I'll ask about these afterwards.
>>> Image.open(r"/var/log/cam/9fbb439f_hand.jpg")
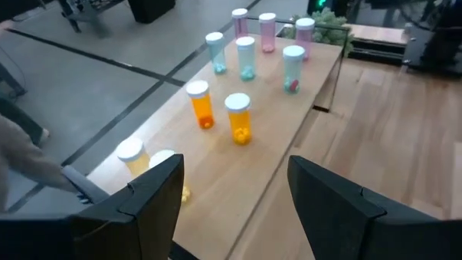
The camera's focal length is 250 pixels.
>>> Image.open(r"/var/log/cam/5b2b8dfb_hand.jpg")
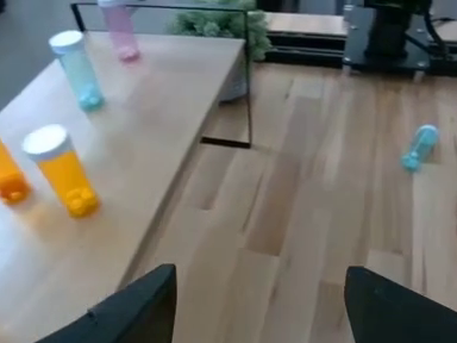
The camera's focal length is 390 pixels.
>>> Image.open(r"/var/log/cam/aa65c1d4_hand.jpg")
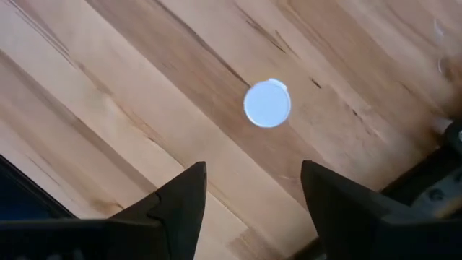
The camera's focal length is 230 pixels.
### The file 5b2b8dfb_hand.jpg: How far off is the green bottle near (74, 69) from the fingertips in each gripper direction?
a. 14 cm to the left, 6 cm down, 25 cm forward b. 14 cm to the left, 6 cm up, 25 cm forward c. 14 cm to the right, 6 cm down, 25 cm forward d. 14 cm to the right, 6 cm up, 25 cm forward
b

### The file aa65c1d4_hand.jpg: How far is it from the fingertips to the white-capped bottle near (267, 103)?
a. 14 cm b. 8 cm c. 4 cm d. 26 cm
c

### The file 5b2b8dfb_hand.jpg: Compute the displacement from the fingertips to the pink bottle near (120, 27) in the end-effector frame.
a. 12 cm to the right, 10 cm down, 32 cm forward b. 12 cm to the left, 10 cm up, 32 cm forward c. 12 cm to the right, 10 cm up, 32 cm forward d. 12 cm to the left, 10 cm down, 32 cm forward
b

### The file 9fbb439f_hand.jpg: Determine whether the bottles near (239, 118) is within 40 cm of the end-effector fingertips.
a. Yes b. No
a

